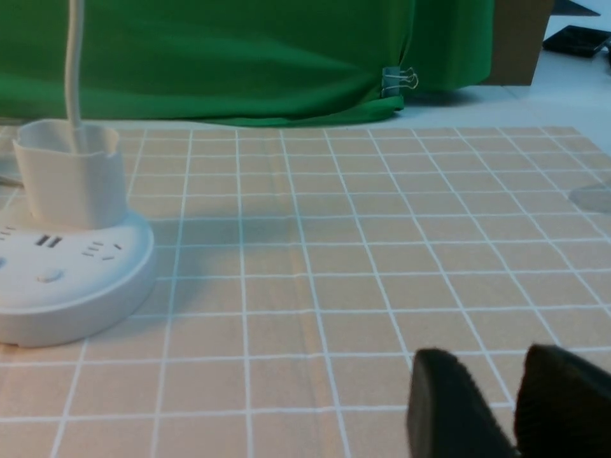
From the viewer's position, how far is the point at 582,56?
0.923m

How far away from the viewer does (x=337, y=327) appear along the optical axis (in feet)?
1.217

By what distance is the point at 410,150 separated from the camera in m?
0.605

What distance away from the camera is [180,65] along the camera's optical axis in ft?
1.999

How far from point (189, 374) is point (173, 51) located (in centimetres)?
39.1

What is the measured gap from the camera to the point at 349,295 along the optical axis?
39.9 cm

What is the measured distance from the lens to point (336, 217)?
484 millimetres

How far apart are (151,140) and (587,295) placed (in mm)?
418

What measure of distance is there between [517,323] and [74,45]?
0.336m

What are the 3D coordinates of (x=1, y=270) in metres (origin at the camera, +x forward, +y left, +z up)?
(0.344, 0.185, -0.025)

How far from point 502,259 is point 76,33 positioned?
1.109 ft

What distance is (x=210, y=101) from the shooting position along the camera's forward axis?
0.629m

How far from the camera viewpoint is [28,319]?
0.325m

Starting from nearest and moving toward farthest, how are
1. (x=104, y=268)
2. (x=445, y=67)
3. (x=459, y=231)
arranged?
(x=104, y=268), (x=459, y=231), (x=445, y=67)

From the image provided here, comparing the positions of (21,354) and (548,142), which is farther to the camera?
(548,142)

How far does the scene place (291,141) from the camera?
1.990ft

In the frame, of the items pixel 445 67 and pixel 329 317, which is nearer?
pixel 329 317

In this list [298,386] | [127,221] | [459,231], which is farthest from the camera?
[459,231]

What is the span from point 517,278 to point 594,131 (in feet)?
1.094

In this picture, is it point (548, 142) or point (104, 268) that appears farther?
point (548, 142)

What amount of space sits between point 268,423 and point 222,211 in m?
0.218

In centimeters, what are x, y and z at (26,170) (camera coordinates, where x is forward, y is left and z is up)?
(37.3, 18.3, 3.8)

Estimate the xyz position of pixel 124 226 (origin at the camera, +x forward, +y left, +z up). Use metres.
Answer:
(0.393, 0.125, 0.002)
